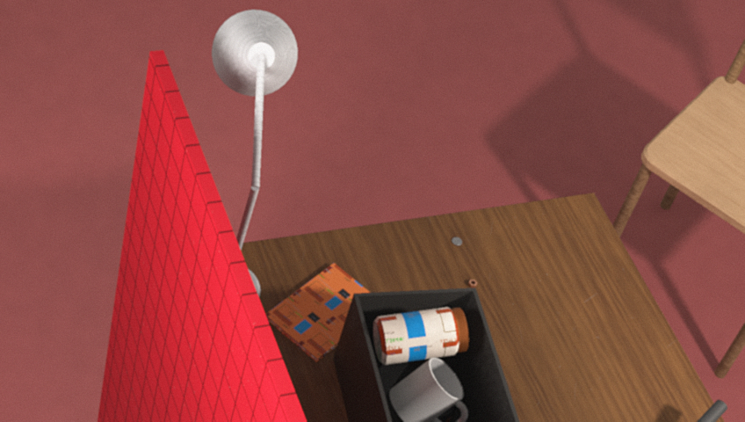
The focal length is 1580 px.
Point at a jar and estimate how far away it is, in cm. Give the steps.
Position in the image: (420, 335)
Edges: (374, 341), (466, 328)
Size in the image = √((466 − 374)² + (341 − 328)²) = 93 px
Actual size ≈ 14.1 cm
Distance = focal length × actual size / size in the image = 1580 × 14.1 / 93 = 239.5 cm
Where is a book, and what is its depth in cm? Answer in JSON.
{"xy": [316, 311], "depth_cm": 259.5}
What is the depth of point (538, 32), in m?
4.518
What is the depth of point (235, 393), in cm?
209.5
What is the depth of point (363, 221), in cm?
389.1
